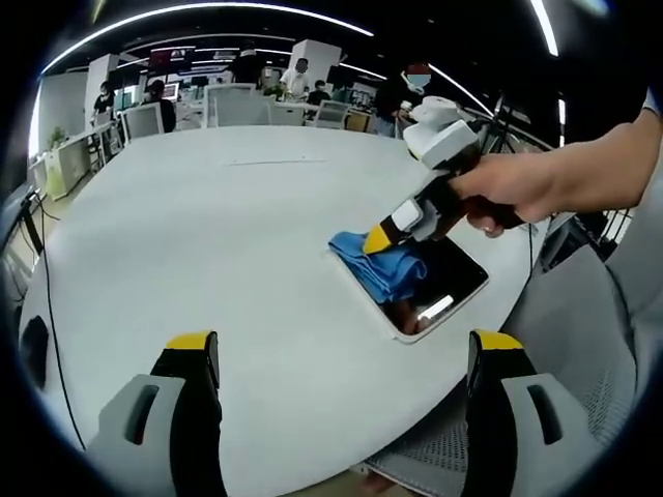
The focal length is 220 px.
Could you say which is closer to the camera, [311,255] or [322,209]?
[311,255]

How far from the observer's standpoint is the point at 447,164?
18.7 centimetres

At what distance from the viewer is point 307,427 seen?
0.133 metres

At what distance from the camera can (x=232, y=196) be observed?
380 mm

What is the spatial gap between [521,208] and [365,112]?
4.534 meters

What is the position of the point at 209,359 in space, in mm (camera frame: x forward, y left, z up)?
(77, 59, -51)

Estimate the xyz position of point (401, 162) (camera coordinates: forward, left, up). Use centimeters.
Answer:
(86.4, -26.5, 36.4)

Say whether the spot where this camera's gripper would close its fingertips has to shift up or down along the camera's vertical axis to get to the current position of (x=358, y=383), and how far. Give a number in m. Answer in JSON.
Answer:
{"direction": "down", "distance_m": 0.074}

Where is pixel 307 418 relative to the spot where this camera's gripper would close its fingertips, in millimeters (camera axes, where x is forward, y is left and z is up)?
(14, 24, -91)

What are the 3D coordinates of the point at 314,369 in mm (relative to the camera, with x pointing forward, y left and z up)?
(177, 23, -111)

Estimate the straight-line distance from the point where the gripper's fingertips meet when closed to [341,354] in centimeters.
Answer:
8.8

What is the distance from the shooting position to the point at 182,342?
0.080 meters

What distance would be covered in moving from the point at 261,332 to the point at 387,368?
129 mm

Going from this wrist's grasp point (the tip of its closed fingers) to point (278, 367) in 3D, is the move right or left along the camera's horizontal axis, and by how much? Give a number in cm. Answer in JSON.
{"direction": "left", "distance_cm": 5.3}

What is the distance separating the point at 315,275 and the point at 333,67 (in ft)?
17.445

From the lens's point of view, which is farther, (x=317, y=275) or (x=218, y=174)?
(x=218, y=174)

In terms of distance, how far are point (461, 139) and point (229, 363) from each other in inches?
11.90

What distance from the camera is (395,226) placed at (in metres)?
0.227

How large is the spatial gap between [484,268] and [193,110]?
2948mm

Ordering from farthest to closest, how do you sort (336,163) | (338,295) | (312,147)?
(312,147) → (336,163) → (338,295)

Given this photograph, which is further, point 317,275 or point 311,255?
point 311,255

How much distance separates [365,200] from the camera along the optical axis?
18.36 inches

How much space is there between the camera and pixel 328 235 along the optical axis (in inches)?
13.34

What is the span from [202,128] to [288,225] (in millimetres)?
1038

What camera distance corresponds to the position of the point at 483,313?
265 millimetres

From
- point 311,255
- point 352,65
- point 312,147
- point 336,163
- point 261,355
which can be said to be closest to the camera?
point 261,355

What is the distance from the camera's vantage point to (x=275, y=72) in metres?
3.762
